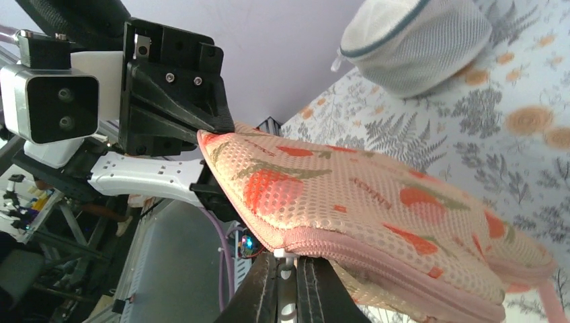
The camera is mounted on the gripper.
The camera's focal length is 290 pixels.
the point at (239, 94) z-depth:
70.2 centimeters
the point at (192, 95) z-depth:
21.6 centimeters
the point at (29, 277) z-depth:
219.4 centimeters
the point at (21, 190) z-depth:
295.6 centimeters
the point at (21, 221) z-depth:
281.8 centimeters
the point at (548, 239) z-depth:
25.4 centimeters
